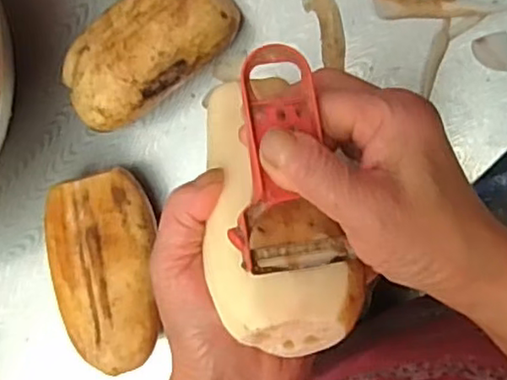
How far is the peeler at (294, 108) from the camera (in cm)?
29.4
